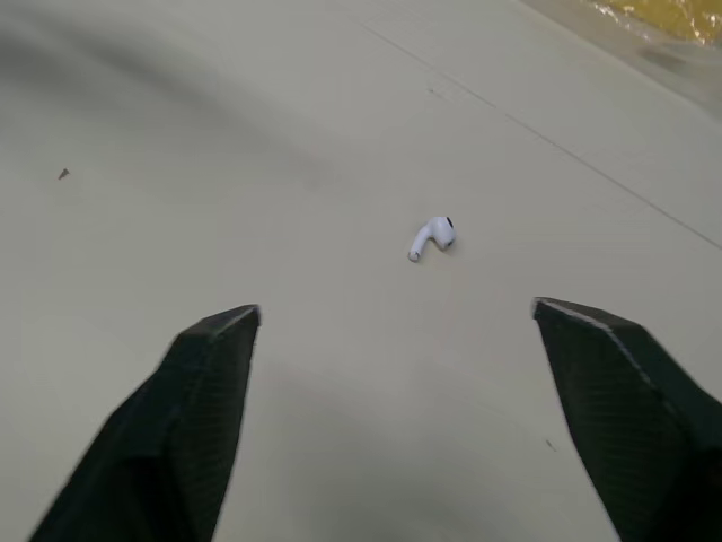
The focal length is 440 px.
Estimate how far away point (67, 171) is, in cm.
21.0
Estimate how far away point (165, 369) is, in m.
0.07
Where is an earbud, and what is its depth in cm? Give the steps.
Location: (441, 229)
Edges: (411, 245), (453, 227)
Size in the image = sqrt((453 - 411)**2 + (245 - 227)**2) = 46 px
True size ~ 2.5 cm
Distance = focal length * true size / size in the image = 440 * 2.5 / 46 = 23.9 cm
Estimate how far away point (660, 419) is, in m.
0.06
